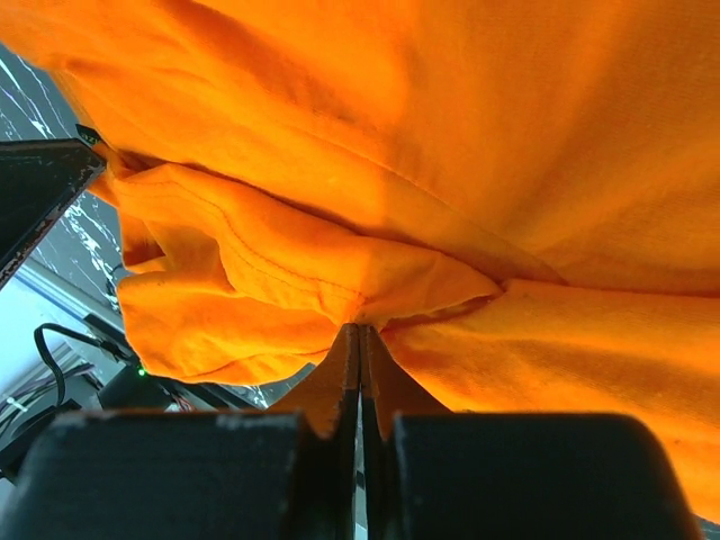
Does the gap between the lens and the surface at column 296, row 125 exceed 20 cm? Write 1 for yes and 0 for no.

0

Which lies at the greater depth: the surface at column 367, row 59 or the surface at column 368, row 203?

the surface at column 368, row 203

How far off is the surface at column 42, row 132 from whoever took this picture (centimeters)?

approx. 23.4 cm

I'd like the distance from the camera to the surface at column 87, row 97. [centimeters]

approx. 16.0 cm

